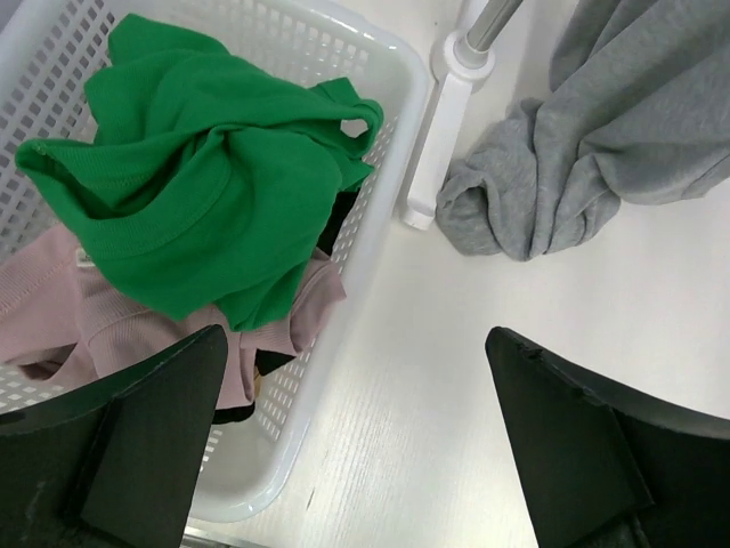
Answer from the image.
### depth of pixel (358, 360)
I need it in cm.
Approximately 38.9cm.

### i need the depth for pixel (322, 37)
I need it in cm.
Approximately 33.6cm.

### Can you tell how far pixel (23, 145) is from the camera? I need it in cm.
Approximately 21.6cm.

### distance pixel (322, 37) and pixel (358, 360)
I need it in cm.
Approximately 26.2cm.

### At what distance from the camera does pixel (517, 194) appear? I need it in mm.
Approximately 418mm.

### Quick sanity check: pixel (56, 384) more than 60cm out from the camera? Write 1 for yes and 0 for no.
0

